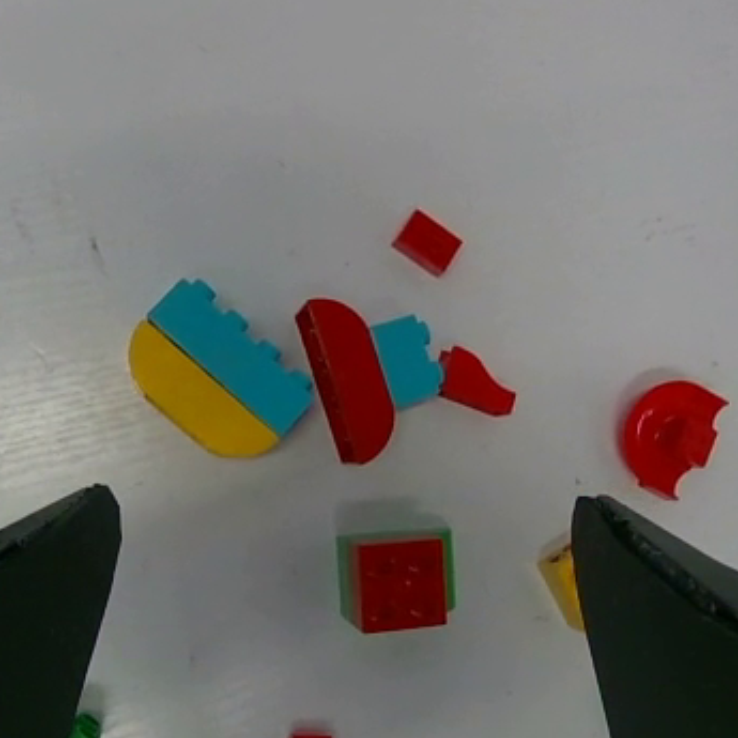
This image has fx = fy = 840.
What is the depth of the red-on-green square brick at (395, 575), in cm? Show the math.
True size ≈ 3.5 cm
Edge pixels: (391, 533), (401, 630)
Size in pixels = √((401 − 391)² + (630 − 533)²) = 98 px
Distance from the camera = focal length × true size / size in pixels = 840 × 3.5 / 98 = 30.0 cm
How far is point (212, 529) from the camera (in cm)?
32.2
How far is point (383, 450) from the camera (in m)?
0.341
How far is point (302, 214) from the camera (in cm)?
33.9
